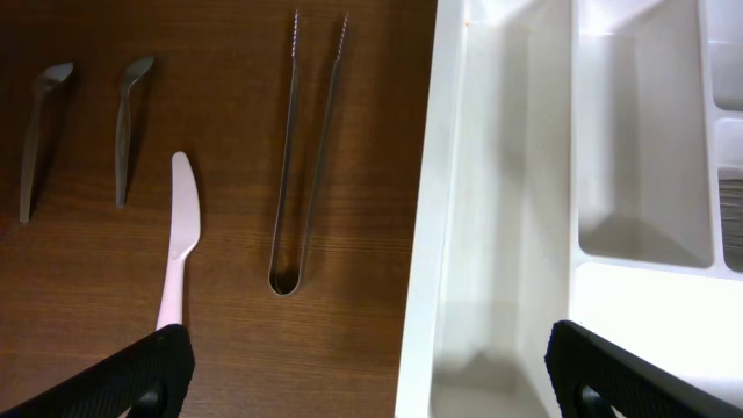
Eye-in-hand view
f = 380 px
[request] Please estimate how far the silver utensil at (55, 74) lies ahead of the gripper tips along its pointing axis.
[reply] 25.0 centimetres.
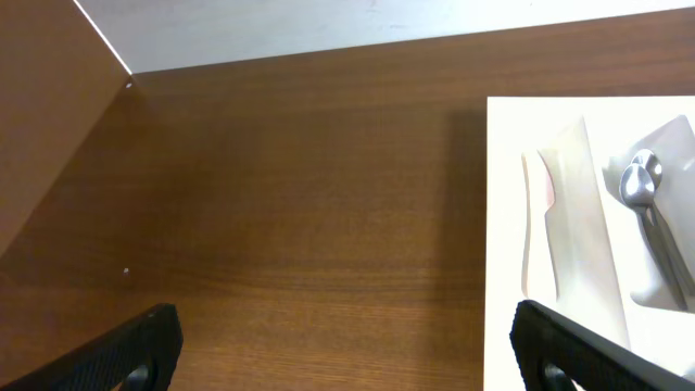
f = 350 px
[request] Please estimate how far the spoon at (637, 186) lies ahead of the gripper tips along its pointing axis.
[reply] 23.9 centimetres.
